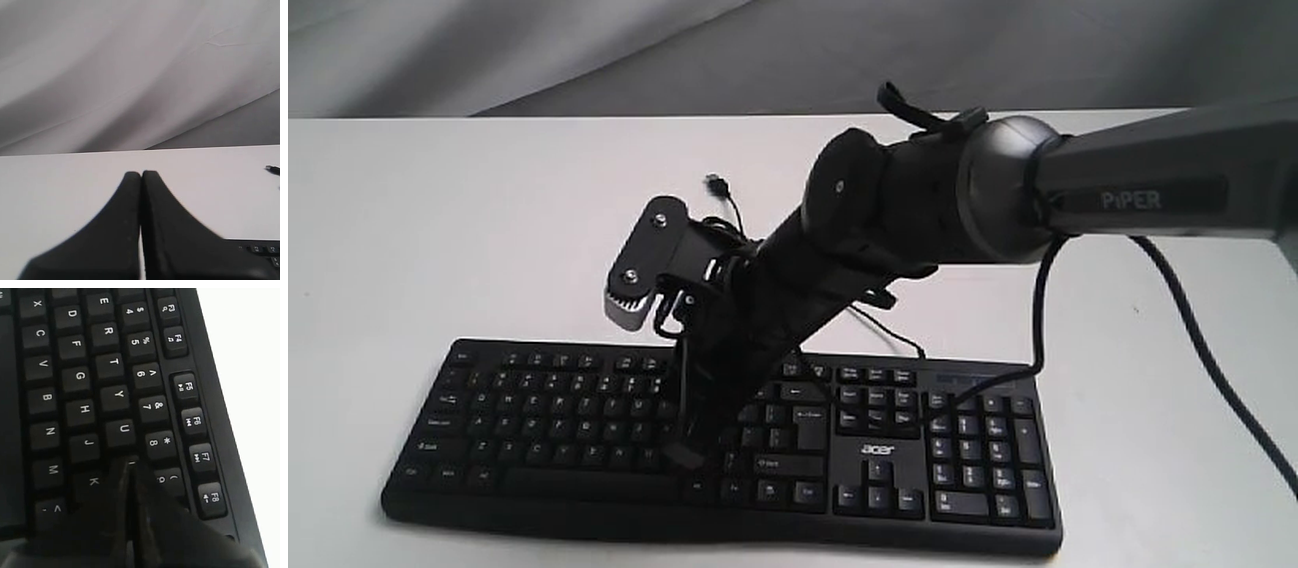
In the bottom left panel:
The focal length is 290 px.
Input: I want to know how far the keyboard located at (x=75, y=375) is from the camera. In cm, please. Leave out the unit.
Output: 15.3
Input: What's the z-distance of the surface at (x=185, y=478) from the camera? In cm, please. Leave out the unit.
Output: 14.5
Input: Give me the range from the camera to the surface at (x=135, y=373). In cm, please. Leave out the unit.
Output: 15.3
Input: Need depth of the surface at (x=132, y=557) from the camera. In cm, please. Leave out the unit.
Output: 13.5
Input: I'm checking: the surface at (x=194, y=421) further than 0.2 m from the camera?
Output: no
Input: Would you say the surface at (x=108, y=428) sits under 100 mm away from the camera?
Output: no
